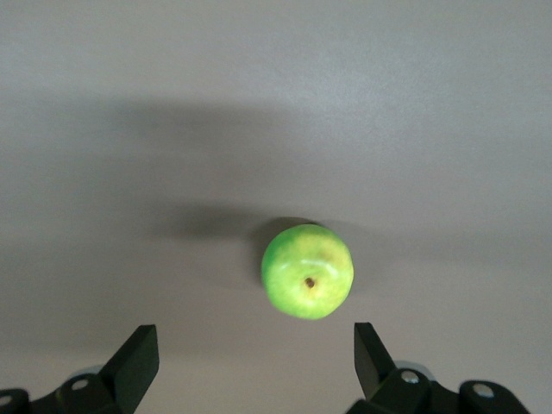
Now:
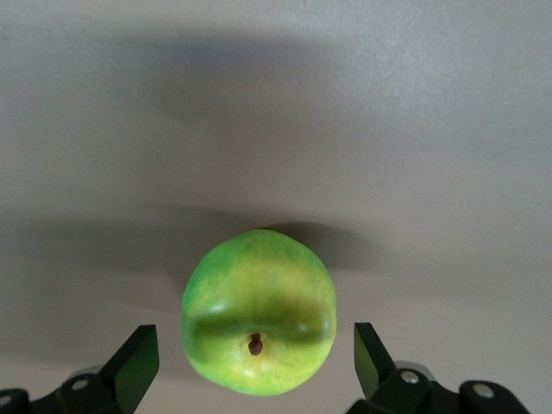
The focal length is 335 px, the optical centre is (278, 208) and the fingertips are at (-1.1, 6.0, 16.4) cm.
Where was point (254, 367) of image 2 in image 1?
[310, 296]
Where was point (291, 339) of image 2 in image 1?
[330, 277]
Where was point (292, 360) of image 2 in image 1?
[331, 289]
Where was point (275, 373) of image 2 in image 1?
[322, 298]
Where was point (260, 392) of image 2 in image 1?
[313, 313]
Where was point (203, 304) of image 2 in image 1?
[281, 260]
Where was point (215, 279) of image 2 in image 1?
[286, 246]
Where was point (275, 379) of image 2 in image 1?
[322, 302]
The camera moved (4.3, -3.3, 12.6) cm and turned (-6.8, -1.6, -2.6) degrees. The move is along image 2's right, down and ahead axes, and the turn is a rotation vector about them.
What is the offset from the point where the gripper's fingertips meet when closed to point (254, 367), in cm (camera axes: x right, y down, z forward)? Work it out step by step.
In image 1: (310, 296)
Lens distortion: small
Corrected for the turn = (310, 296) rotated by (6.8, 1.6, 2.6) degrees = (316, 256)
Shift in y = 256 - 367 = -111 px
Pixels from centre = 256 - 208 = 48 px
Depth = (focal length · move down - pixels from centre · move ahead) / shift = (335 · (-3.3) - 48 · 12.6) / (-111) = (-1105.5 - 604.8) / (-111) = -1710.3 / (-111) = 15.4 cm
Right of the camera = (x - centre x) · depth / focal length = (254 - 278) · 15.4 / 335 = -1.1 cm
Down from the camera = (y - centre y) · depth / focal length = (367 - 208) · 15.4 / 335 = 7.3 cm
From the fingertips = (right, down, depth) - fingertips = (-1.1, 7.3, 15.4) - (-1.1, 6.0, 16.4) = (0.0, 1.3, -1.0) cm
Between the fingers? maybe
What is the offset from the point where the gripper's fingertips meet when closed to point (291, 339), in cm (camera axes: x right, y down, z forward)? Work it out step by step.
In image 1: (330, 277)
Lens distortion: small
Corrected for the turn = (330, 277) rotated by (6.8, 1.6, 2.6) degrees = (336, 239)
Shift in y = 239 - 339 = -100 px
Pixels from centre = 239 - 208 = 31 px
Depth = (focal length · move down - pixels from centre · move ahead) / shift = (335 · (-3.3) - 31 · 12.6) / (-100) = (-1105.5 - 390.6) / (-100) = -1496.1 / (-100) = 15.0 cm
Right of the camera = (x - centre x) · depth / focal length = (291 - 278) · 15.0 / 335 = 0.6 cm
Down from the camera = (y - centre y) · depth / focal length = (339 - 208) · 15.0 / 335 = 5.9 cm
From the fingertips = (right, down, depth) - fingertips = (0.6, 5.9, 15.0) - (-1.1, 6.0, 16.4) = (1.7, -0.1, -1.4) cm
Between the fingers? yes
